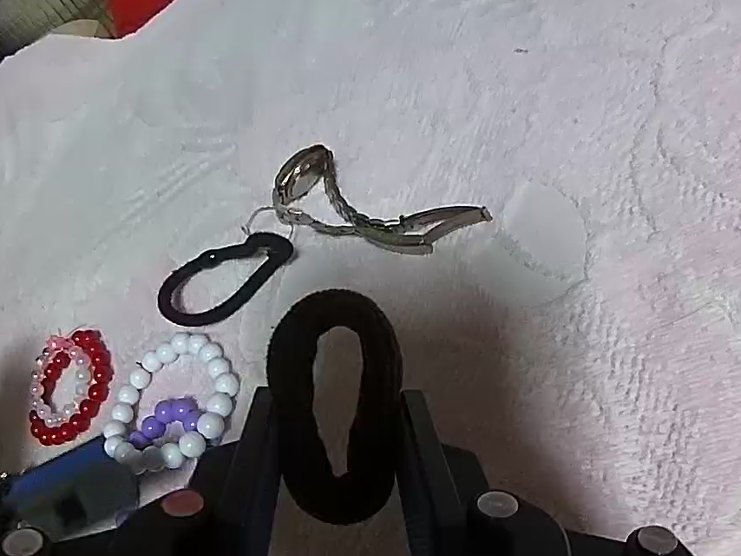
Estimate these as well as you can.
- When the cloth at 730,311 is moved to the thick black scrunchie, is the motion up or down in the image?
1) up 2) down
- 2
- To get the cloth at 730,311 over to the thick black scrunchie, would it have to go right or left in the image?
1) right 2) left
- 2
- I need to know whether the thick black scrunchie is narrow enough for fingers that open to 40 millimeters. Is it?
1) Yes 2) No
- 1
